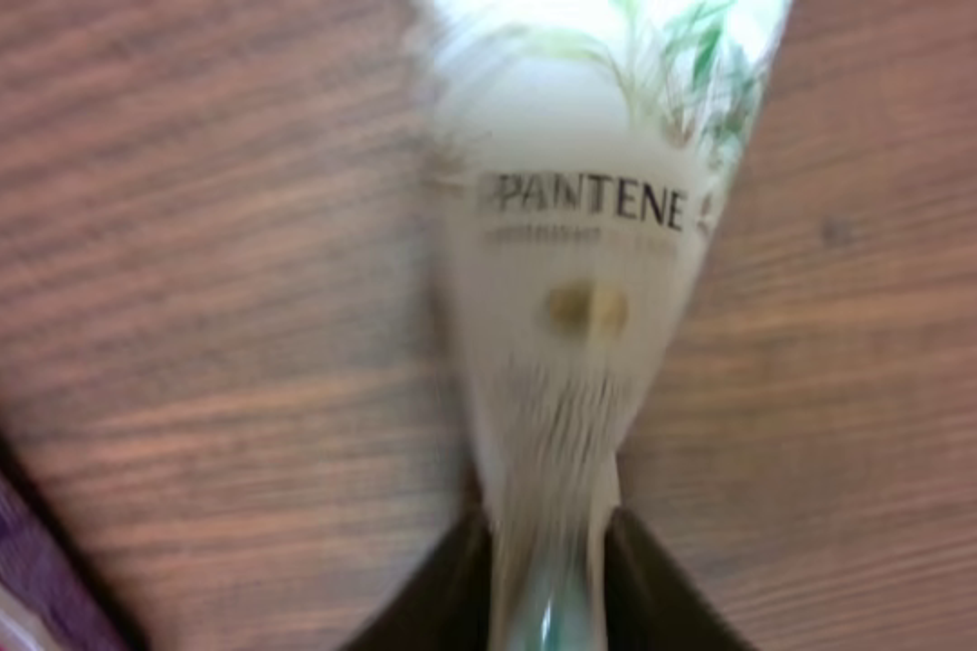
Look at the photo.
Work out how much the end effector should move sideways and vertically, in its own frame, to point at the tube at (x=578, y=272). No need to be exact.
Move 0.01 meters right and 0.03 meters up.

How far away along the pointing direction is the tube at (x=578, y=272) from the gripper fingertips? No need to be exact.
About 0.04 meters along the axis.

